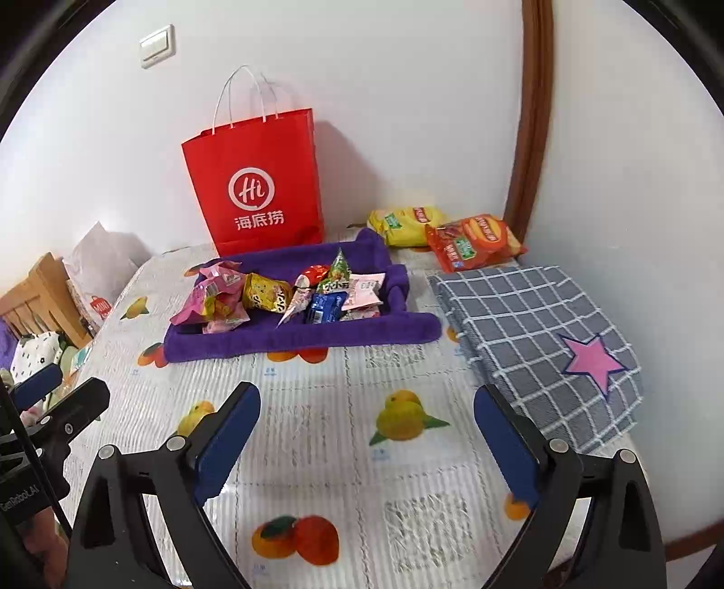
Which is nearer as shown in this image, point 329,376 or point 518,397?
point 518,397

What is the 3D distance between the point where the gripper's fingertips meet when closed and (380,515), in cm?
17.1

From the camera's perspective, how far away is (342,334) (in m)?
0.35

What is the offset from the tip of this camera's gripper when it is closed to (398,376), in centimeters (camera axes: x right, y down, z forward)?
(3.7, 4.3, 19.8)

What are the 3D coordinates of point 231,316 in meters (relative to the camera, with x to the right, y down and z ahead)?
(-0.196, 0.011, 0.370)

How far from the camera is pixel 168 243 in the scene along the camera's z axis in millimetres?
580

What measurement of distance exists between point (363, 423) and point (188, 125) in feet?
2.09

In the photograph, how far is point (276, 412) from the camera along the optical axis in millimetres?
290

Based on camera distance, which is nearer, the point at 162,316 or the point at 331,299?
the point at 331,299

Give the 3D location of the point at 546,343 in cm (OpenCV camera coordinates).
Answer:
(24.1, 4.5, 31.8)

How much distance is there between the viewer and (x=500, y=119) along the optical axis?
1.551ft

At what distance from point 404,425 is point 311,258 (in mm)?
335

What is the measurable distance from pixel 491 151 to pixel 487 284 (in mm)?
365

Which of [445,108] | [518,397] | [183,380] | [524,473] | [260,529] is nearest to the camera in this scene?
[524,473]

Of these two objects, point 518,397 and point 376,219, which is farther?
point 376,219

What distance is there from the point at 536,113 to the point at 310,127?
0.49 metres

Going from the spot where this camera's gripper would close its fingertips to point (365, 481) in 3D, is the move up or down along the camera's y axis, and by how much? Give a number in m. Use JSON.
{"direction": "down", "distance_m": 0.128}

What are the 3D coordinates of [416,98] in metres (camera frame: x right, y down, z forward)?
(0.100, -0.427, 0.439)

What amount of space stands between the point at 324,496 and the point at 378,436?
8.5 cm

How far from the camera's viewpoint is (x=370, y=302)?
0.36m

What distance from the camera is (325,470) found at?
0.783ft

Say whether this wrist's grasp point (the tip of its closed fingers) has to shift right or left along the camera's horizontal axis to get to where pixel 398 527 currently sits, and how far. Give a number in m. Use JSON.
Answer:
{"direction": "right", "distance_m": 0.028}

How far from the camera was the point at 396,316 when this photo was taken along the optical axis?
34.8cm

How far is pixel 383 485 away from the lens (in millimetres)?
228

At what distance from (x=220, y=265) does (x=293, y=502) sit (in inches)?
14.22

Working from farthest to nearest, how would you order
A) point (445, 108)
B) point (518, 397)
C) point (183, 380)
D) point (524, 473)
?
point (445, 108) → point (183, 380) → point (518, 397) → point (524, 473)

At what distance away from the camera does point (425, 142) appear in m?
0.51
